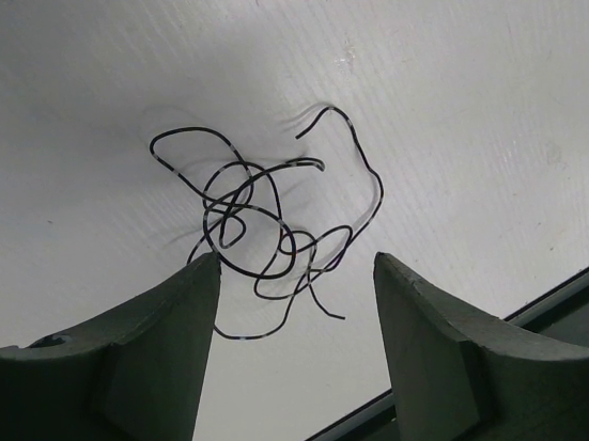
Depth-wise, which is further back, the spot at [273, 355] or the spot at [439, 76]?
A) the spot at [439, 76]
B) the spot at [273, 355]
B) the spot at [273, 355]
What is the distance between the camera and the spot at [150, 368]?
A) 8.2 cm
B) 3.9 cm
A) 8.2 cm
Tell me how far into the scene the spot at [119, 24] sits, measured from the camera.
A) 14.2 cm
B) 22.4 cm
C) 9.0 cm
A) 14.2 cm
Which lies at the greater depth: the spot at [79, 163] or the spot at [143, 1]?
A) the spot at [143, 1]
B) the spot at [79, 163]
B) the spot at [79, 163]
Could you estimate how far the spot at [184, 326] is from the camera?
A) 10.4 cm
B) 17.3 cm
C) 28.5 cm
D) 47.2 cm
A) 10.4 cm
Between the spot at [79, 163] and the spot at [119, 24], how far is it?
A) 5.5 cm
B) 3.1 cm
A) 5.5 cm
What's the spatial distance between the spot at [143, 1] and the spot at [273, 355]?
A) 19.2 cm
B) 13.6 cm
A) 19.2 cm
